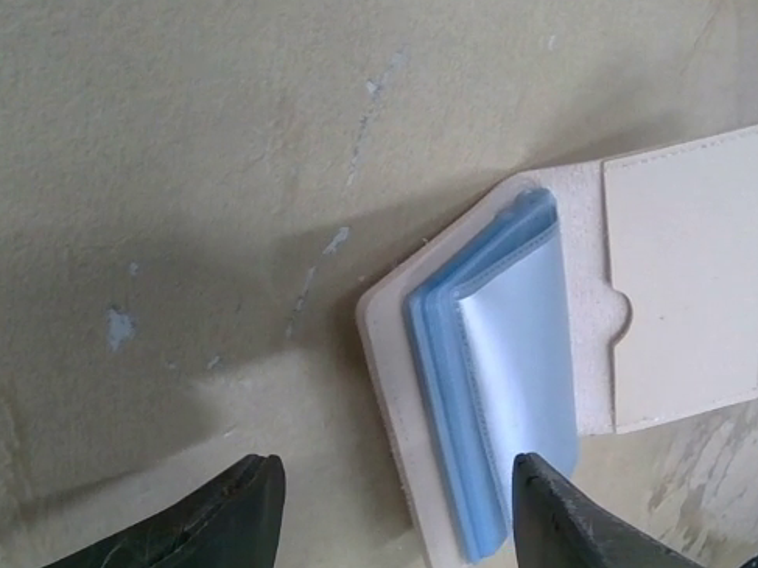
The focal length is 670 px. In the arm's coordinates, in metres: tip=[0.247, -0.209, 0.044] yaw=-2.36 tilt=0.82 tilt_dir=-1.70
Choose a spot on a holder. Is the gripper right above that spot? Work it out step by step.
Holder: at (677, 280)
Going straight down, the gripper lands at: (308, 412)
Error right in the image ≈ 0.115 m
Error up in the image ≈ 0.024 m
Image right, in the arm's axes = (cos(yaw), sin(yaw)) = (cos(-2.36), sin(-2.36)) = (-0.710, -0.704)
Image up, in the arm's axes = (-sin(yaw), cos(yaw)) = (0.704, -0.710)
Move = error right × image right + error up × image up = 0.115 × (-0.710, -0.704) + 0.024 × (0.704, -0.710) = (-0.065, -0.098) m
Target = tip + move = (0.247, -0.209) + (-0.065, -0.098) = (0.182, -0.307) m
Length of the move = √((-0.065)² + (-0.098)²) = 0.118 m
Lined up (within 0.02 m)? 0.118 ≥ 0.02, so no
